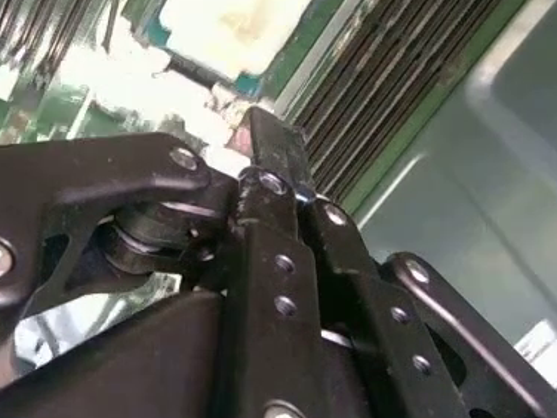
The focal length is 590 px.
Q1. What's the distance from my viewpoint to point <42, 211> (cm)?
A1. The depth is 8.2 cm.

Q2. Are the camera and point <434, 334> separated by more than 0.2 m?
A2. No

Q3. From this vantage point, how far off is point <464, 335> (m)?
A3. Roughly 0.115 m from the viewpoint.

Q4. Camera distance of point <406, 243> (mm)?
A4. It's 223 mm away.

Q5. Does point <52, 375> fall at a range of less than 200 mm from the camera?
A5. Yes

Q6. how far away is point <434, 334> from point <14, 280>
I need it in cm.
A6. It's about 8.1 cm.

